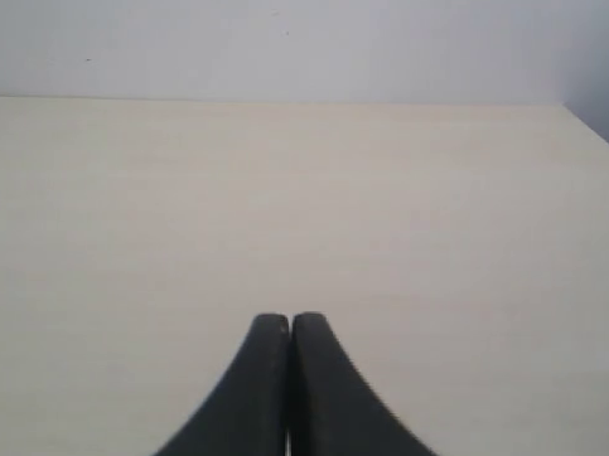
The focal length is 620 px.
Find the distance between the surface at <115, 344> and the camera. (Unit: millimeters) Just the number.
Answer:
375
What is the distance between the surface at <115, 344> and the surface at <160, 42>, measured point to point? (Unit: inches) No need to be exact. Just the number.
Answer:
15
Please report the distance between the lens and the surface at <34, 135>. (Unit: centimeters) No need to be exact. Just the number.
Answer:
58
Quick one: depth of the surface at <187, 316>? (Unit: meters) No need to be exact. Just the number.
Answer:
0.40
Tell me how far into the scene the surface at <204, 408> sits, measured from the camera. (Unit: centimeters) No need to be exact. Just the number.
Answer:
8
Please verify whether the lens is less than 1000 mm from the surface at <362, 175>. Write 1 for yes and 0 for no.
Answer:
1
